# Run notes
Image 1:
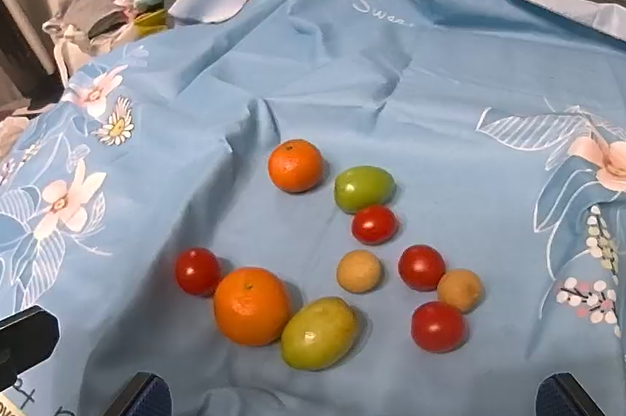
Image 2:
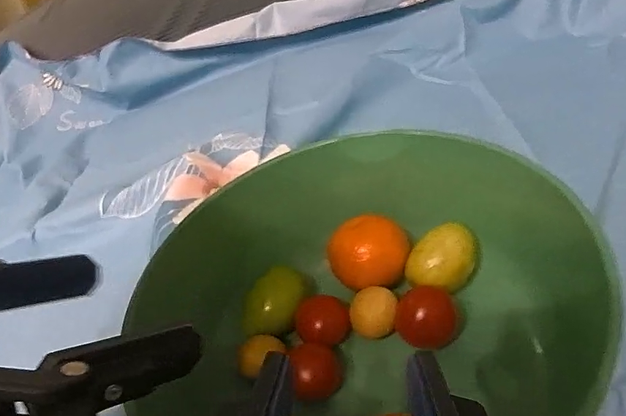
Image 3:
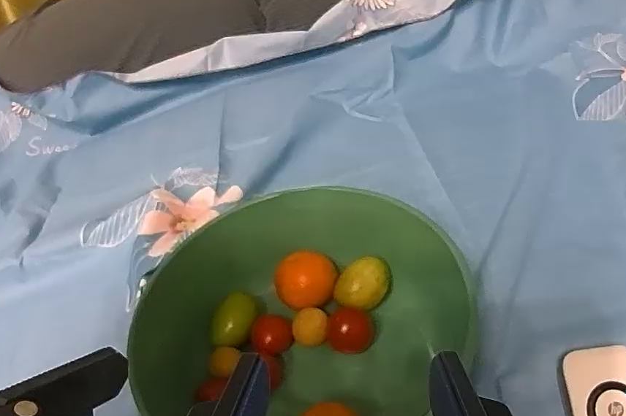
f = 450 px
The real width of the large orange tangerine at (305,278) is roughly 1.9in.
